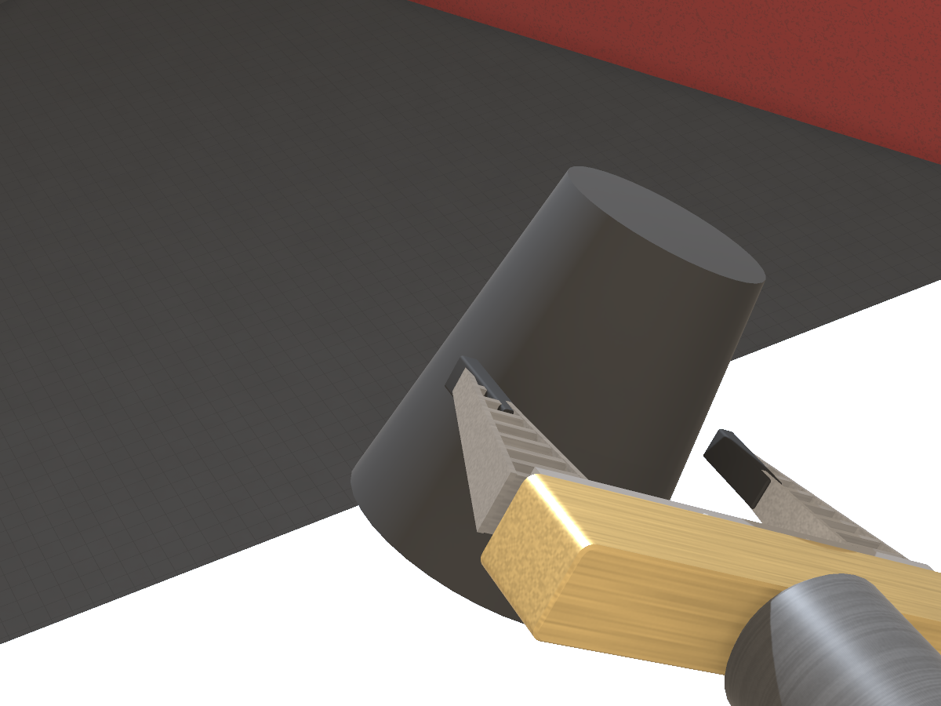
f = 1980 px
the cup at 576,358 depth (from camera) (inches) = 19.6
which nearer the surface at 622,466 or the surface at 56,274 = surface at 622,466
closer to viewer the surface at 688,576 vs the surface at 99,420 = surface at 688,576
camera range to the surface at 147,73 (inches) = 120.0
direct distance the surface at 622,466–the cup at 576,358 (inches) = 1.2
